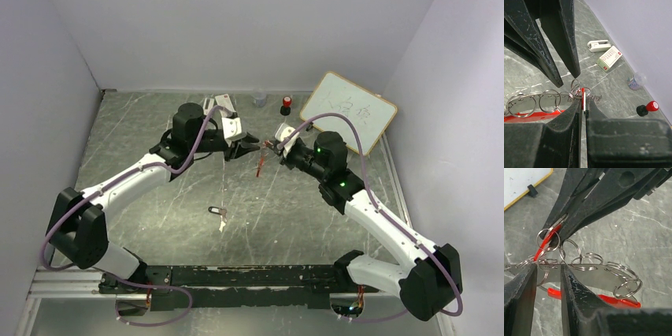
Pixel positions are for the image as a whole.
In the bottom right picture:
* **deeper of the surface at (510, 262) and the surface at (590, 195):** surface at (510, 262)
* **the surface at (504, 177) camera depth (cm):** 51.1
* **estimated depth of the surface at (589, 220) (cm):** 17.2
